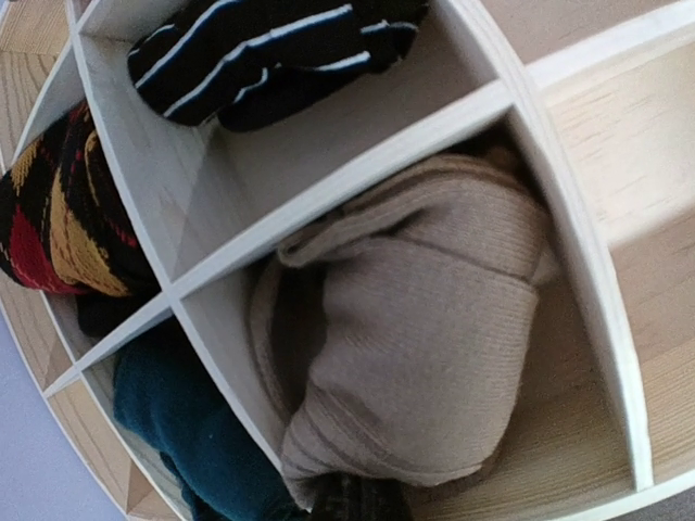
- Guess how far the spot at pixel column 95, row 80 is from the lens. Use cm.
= 7.4
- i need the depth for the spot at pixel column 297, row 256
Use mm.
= 72
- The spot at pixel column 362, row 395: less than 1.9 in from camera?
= no
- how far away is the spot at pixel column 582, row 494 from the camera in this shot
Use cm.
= 6.4
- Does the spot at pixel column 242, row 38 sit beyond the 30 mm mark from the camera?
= yes
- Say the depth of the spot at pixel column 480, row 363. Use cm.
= 6.2
